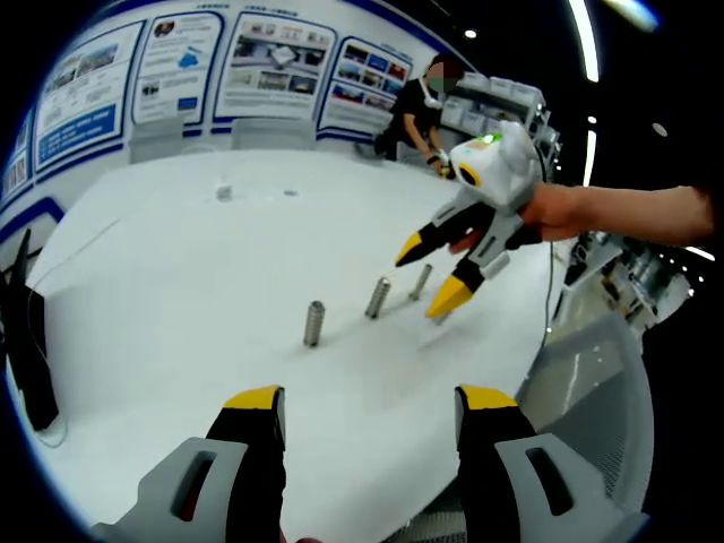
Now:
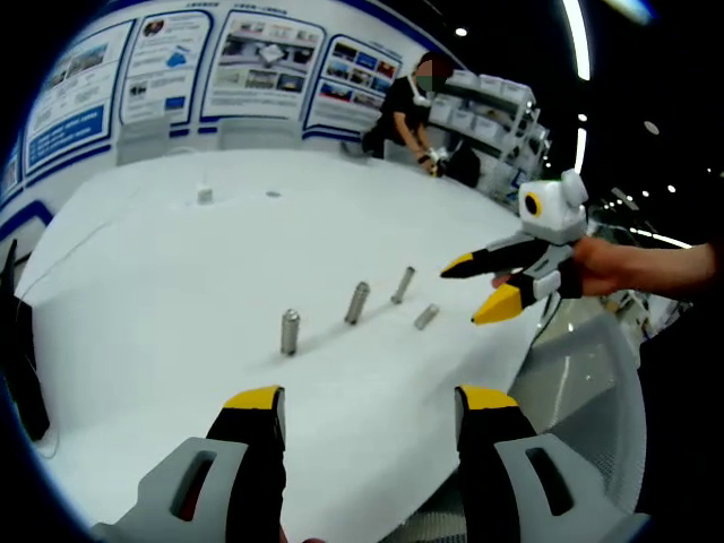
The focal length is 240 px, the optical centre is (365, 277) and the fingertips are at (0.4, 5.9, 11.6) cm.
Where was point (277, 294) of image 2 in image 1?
[296, 289]
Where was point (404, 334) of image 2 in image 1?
[422, 329]
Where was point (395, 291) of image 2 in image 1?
[413, 287]
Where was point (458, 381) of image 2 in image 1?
[469, 378]
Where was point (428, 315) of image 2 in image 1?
[445, 310]
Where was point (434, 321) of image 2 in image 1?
[451, 317]
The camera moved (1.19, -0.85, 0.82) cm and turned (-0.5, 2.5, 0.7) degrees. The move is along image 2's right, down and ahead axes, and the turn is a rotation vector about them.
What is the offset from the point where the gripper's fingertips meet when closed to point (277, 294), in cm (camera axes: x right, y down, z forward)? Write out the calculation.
Same point in image 1: (296, 289)
Lens distortion: too large to triangulate
Depth by eye ≈ 28.5 cm
Right of the camera ≈ -11.0 cm
Down from the camera ≈ 2.1 cm
From the fingertips = (right, down, depth) - fingertips = (-11.0, 2.1, 28.5) - (0.4, 5.9, 11.6) = (-11.4, -3.8, 16.9) cm
Between the fingers? no
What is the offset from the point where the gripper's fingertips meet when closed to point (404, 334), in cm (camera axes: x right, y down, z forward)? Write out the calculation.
Same point in image 1: (422, 329)
Lens distortion: small
With the camera's turn undone = (422, 329) rotated by (0.5, -2.5, -0.7) degrees = (412, 326)
Parallax in x = 412 - 404 = 8 px, too small to triangulate
Depth by eye ≈ 29.3 cm
Right of the camera ≈ 4.9 cm
Down from the camera ≈ 7.1 cm
From the fingertips = (right, down, depth) - fingertips = (4.9, 7.1, 29.3) - (0.4, 5.9, 11.6) = (4.5, 1.2, 17.7) cm
Between the fingers? no
